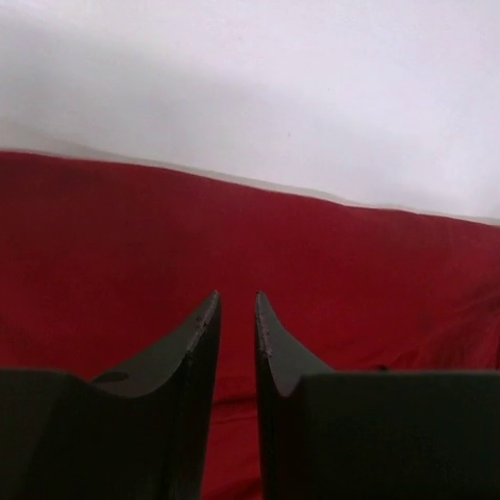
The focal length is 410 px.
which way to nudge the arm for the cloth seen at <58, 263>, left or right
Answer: It's left for the cloth seen at <58, 263>.
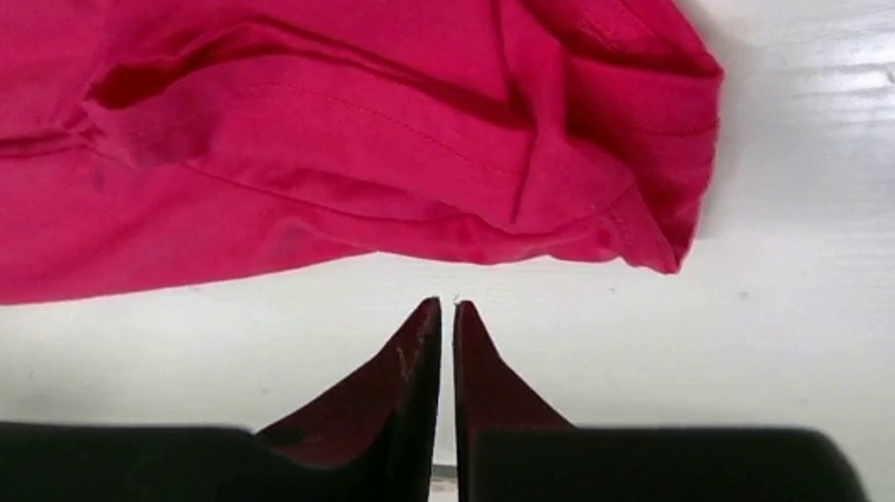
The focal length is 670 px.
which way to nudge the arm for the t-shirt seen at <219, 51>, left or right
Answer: It's left for the t-shirt seen at <219, 51>.
